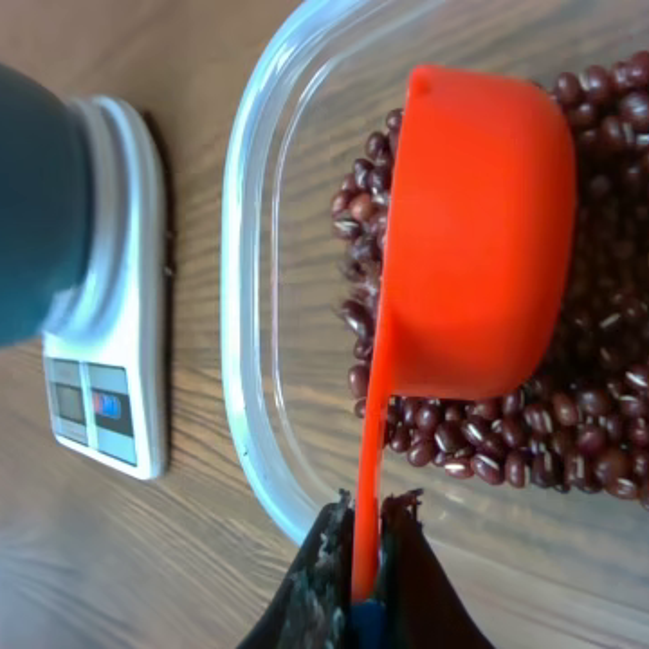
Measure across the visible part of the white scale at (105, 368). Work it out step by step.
Actual span ≈ 21.2 cm
Edge pixels: (105, 98), (105, 464)
Span in pixels = 464 - 98 = 366 px
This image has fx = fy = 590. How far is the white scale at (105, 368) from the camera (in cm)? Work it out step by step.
Distance = focal length * actual span / span in pixels = 590 * 21.2 / 366 = 34.2 cm
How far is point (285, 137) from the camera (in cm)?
25.1
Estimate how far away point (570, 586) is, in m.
0.15
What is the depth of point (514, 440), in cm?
12.9
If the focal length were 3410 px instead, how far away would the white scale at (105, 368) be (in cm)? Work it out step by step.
Distance = focal length * actual span / span in pixels = 3410 * 21.2 / 366 = 197.5 cm
